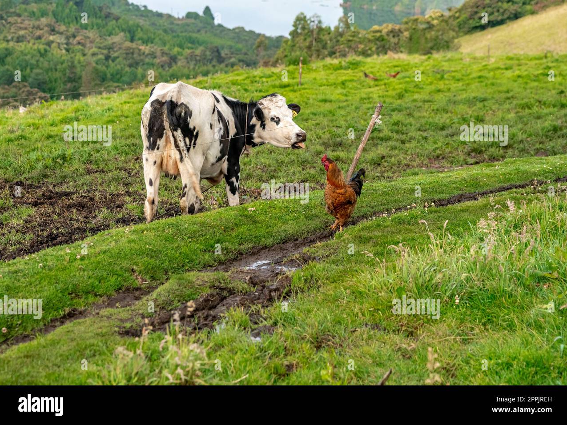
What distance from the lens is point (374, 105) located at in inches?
872

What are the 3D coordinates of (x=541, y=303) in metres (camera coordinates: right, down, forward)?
(3.01, 1.06, 6.30)

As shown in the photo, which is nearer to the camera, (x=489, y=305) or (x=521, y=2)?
(x=489, y=305)

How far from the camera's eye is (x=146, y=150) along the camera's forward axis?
364 inches

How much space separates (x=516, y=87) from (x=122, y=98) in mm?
17362

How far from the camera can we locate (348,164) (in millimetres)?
16166

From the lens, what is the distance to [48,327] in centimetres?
647

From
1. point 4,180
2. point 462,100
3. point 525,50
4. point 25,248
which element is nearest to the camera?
point 25,248

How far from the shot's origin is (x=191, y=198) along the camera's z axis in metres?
9.95

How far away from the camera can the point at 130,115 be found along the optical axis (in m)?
19.3

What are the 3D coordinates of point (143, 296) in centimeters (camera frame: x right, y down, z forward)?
(-191, 115, 741)

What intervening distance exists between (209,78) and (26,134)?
1134cm

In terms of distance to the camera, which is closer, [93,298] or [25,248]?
[93,298]

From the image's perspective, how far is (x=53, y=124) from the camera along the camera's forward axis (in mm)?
18272

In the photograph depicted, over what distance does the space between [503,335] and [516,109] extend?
717 inches

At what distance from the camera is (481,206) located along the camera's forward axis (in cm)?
1106

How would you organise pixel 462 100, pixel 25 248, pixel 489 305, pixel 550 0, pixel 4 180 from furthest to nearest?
1. pixel 550 0
2. pixel 462 100
3. pixel 4 180
4. pixel 25 248
5. pixel 489 305

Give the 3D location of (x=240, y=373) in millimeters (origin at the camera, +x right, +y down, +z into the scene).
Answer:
(-399, 1501, 5056)

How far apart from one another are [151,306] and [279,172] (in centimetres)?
925

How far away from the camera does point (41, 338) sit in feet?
19.2

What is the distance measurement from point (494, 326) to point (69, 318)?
505 cm

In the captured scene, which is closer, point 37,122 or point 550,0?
point 37,122

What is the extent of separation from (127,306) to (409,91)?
20.5 m
